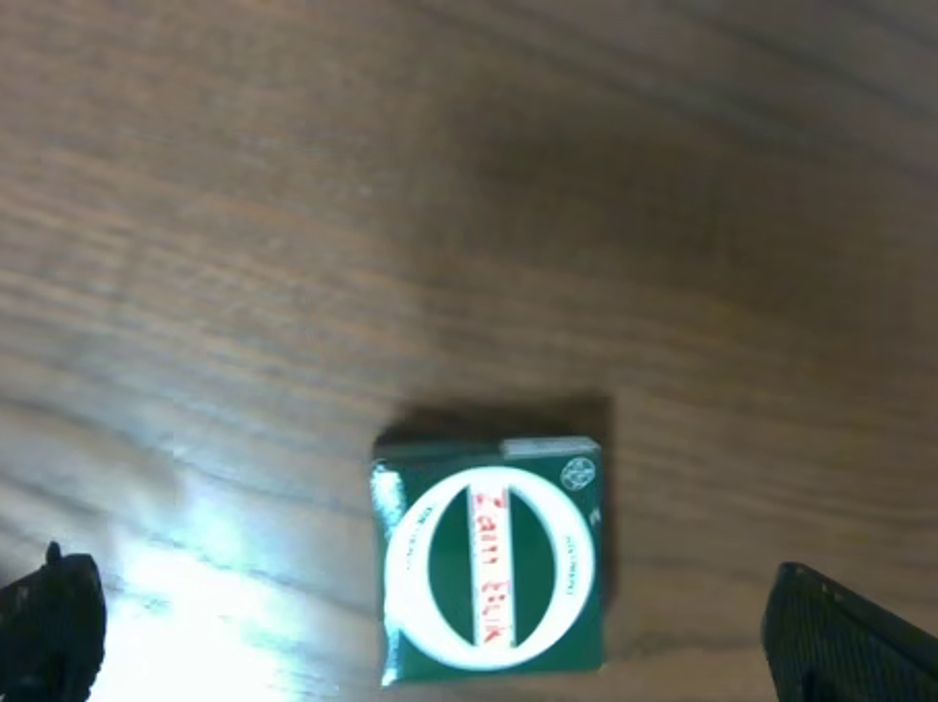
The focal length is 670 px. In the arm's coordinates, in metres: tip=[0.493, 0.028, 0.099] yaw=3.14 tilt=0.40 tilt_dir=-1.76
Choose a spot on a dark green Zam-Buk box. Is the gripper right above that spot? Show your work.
Dark green Zam-Buk box: pixel (486, 506)
Spot straight below the gripper: (408, 486)
Error right in the image: about 0.021 m
Error up in the image: about -0.006 m
Image right, in the arm's axes = (cos(yaw), sin(yaw)) = (cos(3.14), sin(3.14)) = (-1.000, 0.002)
Image up, in the arm's axes = (-sin(yaw), cos(yaw)) = (-0.002, -1.000)
Move = error right * image right + error up * image up = 0.021 * (-1.000, 0.002) + (-0.006) * (-0.002, -1.000) = (-0.021, 0.006) m
Goal = tip + move = (0.493, 0.028) + (-0.021, 0.006) = (0.472, 0.034) m
Distance to move = sqrt((-0.021)^2 + 0.006^2) = 0.022 m
Lined up (within 0.02 m)? 0.022 >= 0.02, so no
